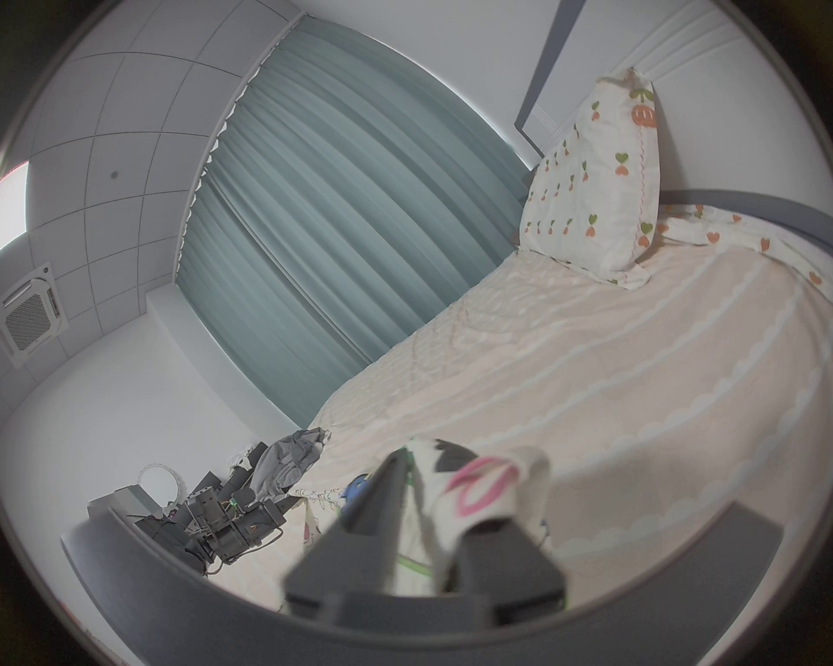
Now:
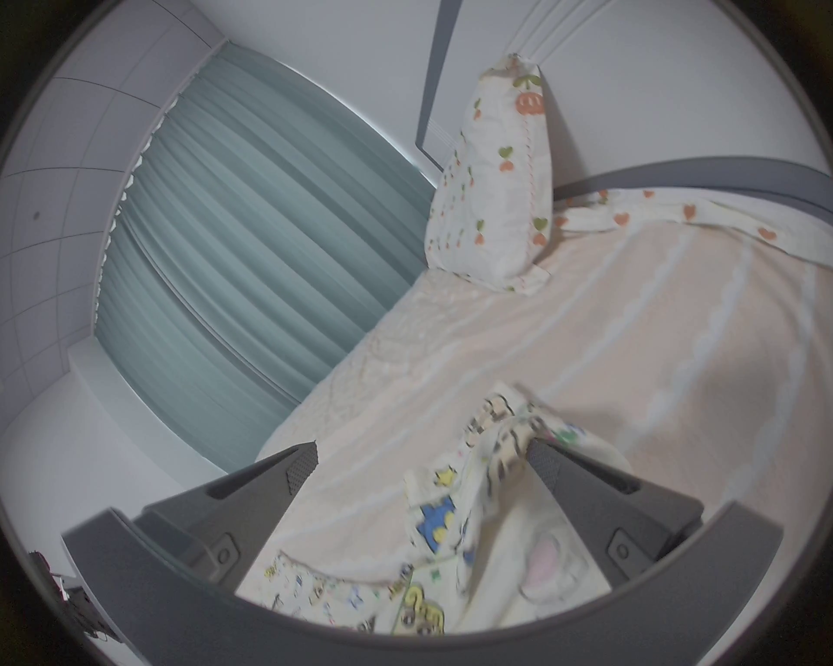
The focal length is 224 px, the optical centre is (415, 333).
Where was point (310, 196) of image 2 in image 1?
[402, 167]
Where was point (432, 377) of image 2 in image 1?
[538, 348]
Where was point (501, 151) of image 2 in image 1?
[618, 156]
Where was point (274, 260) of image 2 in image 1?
[363, 226]
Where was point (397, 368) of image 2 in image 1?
[496, 337]
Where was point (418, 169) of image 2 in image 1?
[512, 148]
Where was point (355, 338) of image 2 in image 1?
[434, 308]
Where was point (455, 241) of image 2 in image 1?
[560, 228]
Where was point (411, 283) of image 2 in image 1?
[497, 261]
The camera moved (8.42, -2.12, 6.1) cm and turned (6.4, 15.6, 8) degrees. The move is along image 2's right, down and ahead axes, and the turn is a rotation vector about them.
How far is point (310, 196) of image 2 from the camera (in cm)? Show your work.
Match in image 1: (402, 167)
Lens distortion: too large to triangulate
Depth by eye ≈ 109.4 cm
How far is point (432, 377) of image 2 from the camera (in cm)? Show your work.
Match in image 1: (538, 348)
Lens distortion: too large to triangulate
Depth by eye ≈ 32.6 cm
